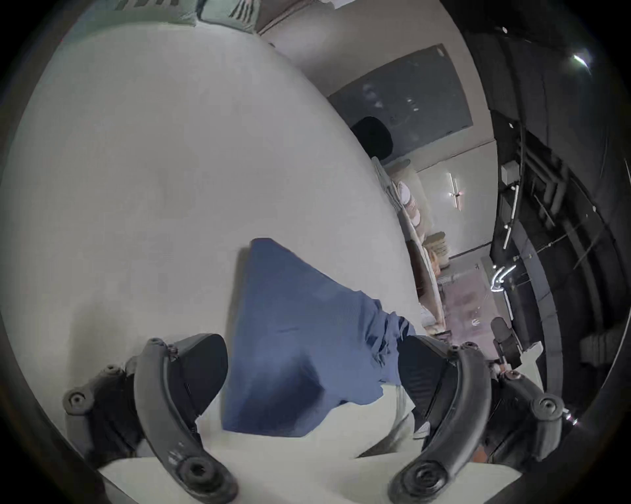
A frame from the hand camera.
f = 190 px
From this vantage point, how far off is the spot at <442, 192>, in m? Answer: I'd say 3.080 meters.
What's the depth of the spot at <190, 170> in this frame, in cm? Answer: Roughly 12.7 centimeters from the viewpoint.
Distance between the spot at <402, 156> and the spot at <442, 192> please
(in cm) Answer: Straight line: 123.6 centimeters.
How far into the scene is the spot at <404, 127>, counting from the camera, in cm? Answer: That's 223.0 centimeters.
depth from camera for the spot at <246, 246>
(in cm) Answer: Depth: 15.6 centimeters.
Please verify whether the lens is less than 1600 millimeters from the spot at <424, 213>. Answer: no
